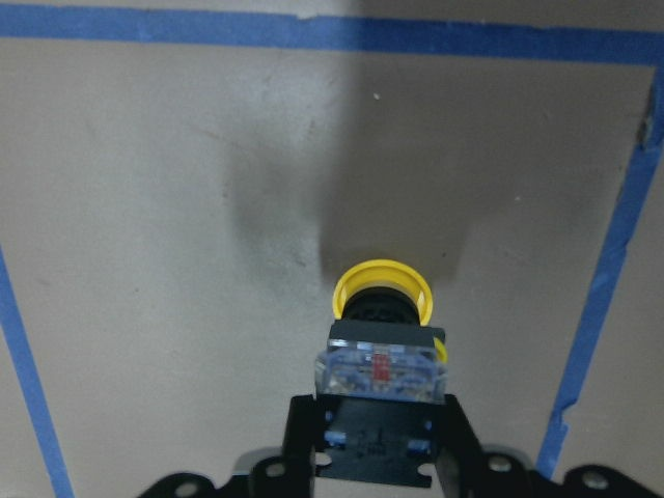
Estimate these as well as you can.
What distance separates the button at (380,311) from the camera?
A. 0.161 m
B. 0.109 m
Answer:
A.
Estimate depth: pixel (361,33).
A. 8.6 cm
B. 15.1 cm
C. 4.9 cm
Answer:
B.
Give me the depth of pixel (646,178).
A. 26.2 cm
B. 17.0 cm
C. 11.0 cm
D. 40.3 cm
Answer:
B.
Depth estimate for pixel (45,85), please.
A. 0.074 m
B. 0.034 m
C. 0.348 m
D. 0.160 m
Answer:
D.
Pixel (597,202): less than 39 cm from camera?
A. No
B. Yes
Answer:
B.
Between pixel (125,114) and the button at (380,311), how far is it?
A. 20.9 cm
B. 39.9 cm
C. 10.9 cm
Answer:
C.
